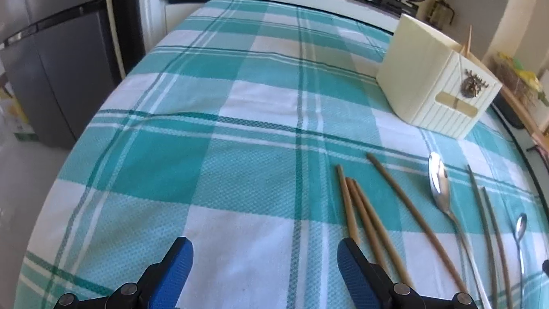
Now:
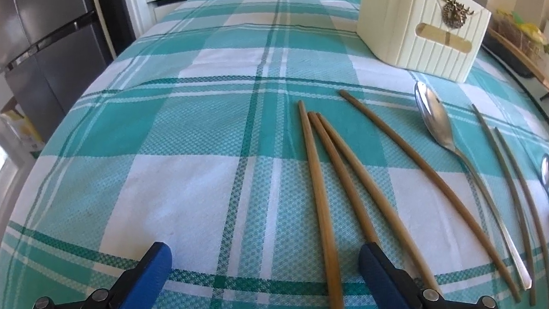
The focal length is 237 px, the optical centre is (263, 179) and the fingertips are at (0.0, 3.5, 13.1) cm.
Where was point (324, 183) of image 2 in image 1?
[359, 247]
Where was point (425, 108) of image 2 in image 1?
[436, 186]
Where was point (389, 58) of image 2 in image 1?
[405, 116]
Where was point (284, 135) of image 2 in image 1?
[328, 201]
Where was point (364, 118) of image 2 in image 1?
[387, 185]
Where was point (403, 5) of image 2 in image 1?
[432, 74]
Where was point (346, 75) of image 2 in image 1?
[371, 134]
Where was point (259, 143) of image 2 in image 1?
[310, 207]
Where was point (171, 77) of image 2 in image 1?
[212, 114]
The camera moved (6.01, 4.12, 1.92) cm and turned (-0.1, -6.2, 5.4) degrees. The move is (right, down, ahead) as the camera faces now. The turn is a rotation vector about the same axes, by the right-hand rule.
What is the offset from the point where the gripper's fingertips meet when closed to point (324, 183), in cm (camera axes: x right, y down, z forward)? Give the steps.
Match in image 1: (359, 247)
Lens distortion: too large to triangulate
Depth by eye ≈ 13.8 cm
Right of the camera = (x - centre x) · depth / focal length = (324 - 263) · 13.8 / 237 = 3.6 cm
Down from the camera = (y - centre y) · depth / focal length = (183 - 179) · 13.8 / 237 = 0.2 cm
Offset = (right, down, depth) - fingertips = (3.6, 0.2, 13.8) - (0.0, 3.5, 13.1) = (3.6, -3.3, 0.7) cm
Is that point where the fingertips would close? no
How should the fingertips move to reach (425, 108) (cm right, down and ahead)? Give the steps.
Match in image 1: (436, 186)
Lens distortion: too large to triangulate
Depth by eye ≈ 15.8 cm
Right of the camera ≈ 13.6 cm
Down from the camera ≈ -6.0 cm
Offset = (right, down, depth) - fingertips = (13.6, -6.0, 15.8) - (0.0, 3.5, 13.1) = (13.6, -9.5, 2.7) cm
Is that point where the fingertips would close? no
